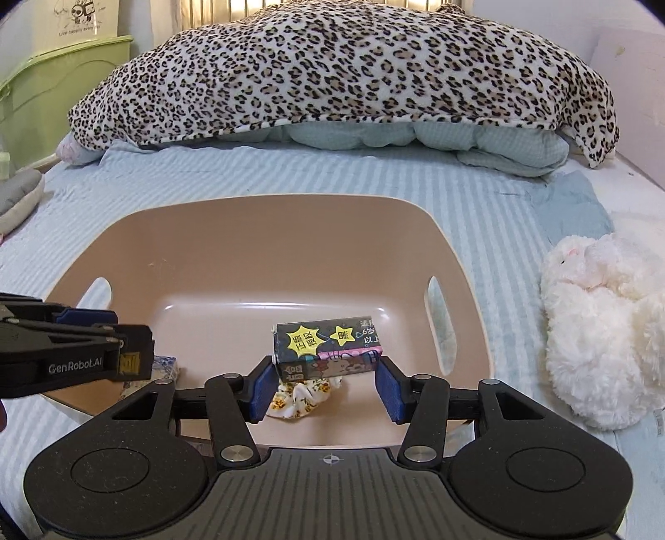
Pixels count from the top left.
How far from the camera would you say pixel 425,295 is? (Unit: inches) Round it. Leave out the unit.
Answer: 9
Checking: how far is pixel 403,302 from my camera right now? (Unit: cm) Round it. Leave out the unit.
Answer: 28
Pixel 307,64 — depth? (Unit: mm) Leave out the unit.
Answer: 511
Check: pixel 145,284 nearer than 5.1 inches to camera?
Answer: No.
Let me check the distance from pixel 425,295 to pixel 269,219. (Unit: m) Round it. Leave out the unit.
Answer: 0.15
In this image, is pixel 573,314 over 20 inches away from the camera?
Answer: No.
